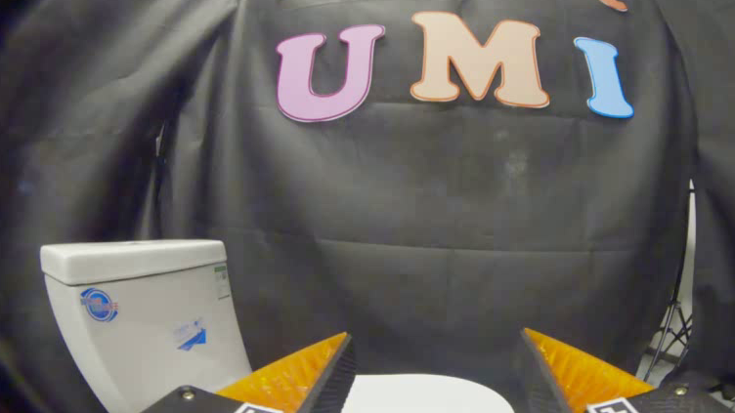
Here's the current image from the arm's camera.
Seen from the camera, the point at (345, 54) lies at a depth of 81.9 cm.
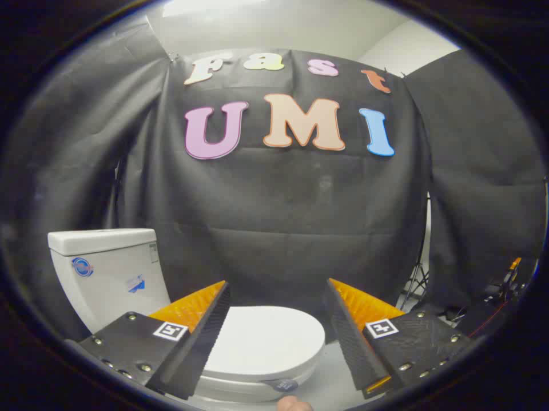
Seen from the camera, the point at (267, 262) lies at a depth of 72.3 cm.
